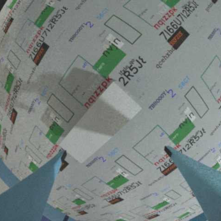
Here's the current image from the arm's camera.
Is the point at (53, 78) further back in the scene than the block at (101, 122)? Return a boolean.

True

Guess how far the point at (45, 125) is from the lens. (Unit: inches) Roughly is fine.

Around 8 in

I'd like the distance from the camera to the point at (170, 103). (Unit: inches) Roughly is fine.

Around 6 in

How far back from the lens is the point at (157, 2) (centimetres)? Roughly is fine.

Around 11 cm

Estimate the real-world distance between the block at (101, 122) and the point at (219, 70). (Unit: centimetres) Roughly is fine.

Around 20 cm

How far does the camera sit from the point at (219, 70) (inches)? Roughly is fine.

Around 5 in

